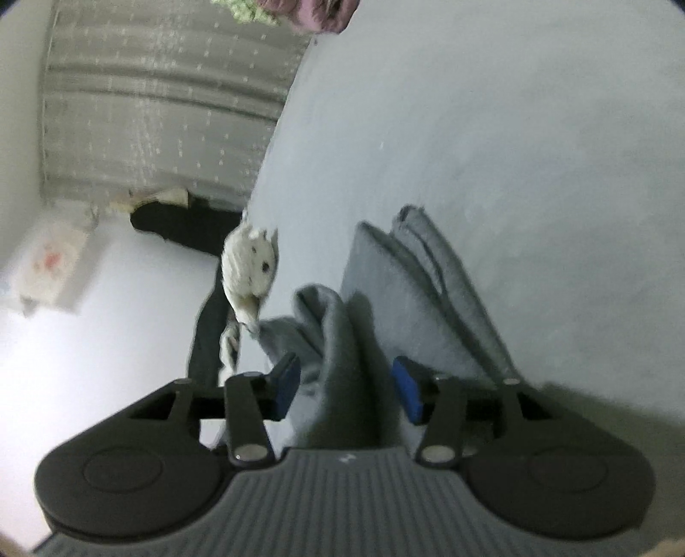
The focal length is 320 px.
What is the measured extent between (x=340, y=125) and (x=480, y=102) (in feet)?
0.962

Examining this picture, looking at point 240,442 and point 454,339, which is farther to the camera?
point 454,339

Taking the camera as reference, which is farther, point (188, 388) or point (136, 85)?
point (136, 85)

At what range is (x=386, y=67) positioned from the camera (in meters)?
0.301

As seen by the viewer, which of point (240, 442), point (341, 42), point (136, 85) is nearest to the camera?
point (240, 442)

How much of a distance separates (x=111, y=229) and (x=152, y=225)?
42.4 cm

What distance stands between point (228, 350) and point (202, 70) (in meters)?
1.892

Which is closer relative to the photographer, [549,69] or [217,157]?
[549,69]

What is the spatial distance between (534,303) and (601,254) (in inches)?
1.46

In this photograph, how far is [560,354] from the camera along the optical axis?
0.099 m

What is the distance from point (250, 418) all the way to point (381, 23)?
19.71 inches

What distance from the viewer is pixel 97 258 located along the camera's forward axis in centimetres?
186.9

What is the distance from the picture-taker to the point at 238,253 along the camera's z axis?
61.7cm

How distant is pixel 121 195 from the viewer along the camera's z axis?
208.0cm

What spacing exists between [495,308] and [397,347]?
0.190ft

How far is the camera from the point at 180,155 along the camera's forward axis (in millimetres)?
2007

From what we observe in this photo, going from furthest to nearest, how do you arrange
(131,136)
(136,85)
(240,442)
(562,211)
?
(131,136) > (136,85) > (562,211) > (240,442)

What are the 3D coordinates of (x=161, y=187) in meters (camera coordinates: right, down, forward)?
(-1.480, -0.765, 2.143)

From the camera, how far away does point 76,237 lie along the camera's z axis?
1.754 m

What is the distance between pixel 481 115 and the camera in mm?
159

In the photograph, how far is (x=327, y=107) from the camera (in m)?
0.511

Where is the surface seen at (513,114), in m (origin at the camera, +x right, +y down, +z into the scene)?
(0.091, -0.091, 0.135)

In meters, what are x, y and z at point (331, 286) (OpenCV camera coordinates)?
(-0.015, 0.005, 0.335)
